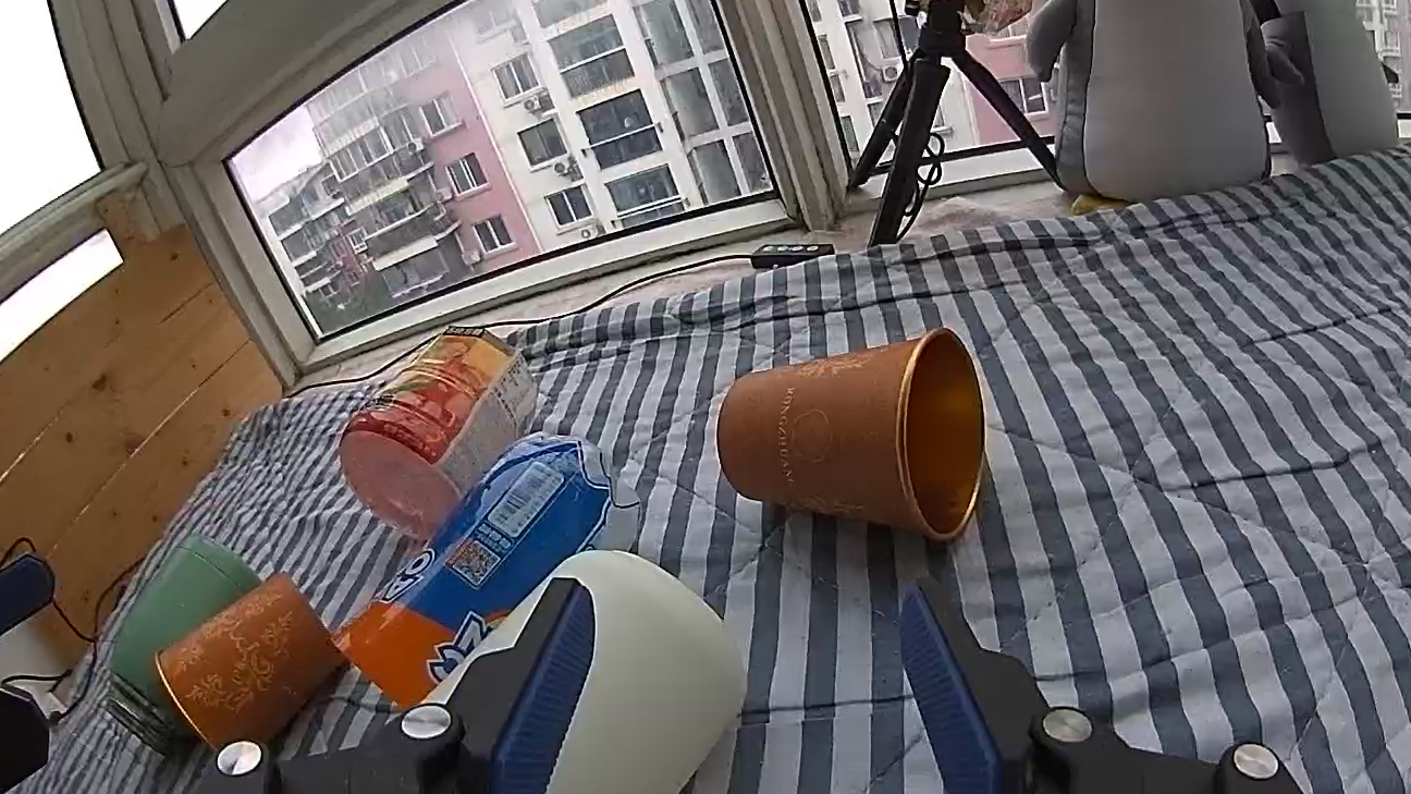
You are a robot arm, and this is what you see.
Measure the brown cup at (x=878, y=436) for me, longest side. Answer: 9.9 cm
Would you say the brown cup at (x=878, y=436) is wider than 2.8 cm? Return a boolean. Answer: true
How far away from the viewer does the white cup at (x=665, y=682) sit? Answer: 16.7 cm
